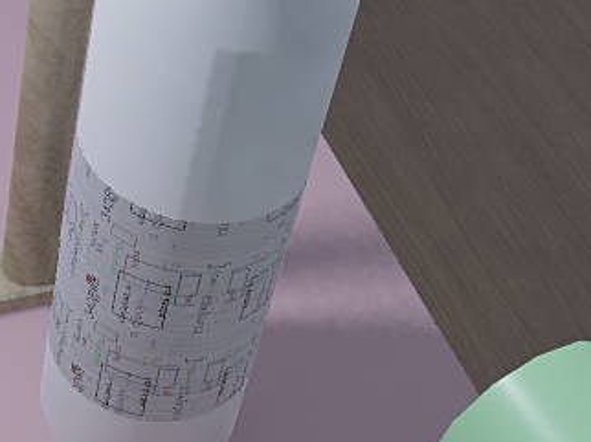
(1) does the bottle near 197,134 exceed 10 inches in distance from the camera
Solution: Yep.
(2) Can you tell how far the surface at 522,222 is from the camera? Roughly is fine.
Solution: 81 inches.
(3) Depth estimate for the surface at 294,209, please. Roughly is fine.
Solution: 22 inches.
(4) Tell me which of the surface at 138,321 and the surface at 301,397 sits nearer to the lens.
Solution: The surface at 138,321.
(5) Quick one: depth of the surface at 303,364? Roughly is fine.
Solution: 27 inches.
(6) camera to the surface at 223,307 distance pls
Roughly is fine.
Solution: 22 inches.
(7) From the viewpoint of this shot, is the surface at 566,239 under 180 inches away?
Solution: Yep.
